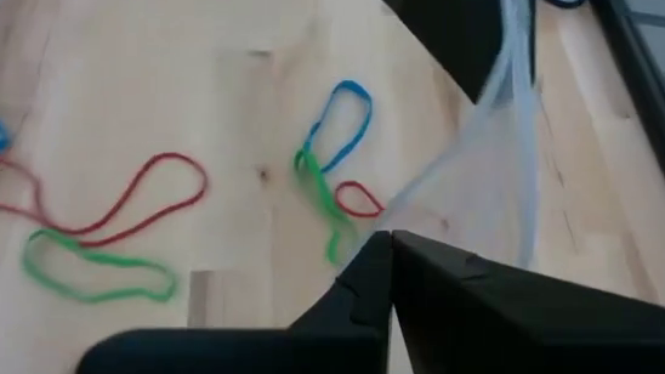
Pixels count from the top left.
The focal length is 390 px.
Which lies at the greater depth: point (x=30, y=346) or point (x=351, y=54)?
point (x=351, y=54)
what is distance of point (x=260, y=85) to the camera
Use centimetres. Number only.
27.1
From where this photo was taken, how far away is point (x=570, y=143)? Use centimetres. Number only.
30.2
How far is point (x=152, y=149) from point (x=220, y=33)? Use centimetres. Number only.
10.1
camera distance: point (x=220, y=33) less than point (x=152, y=149)?
No.
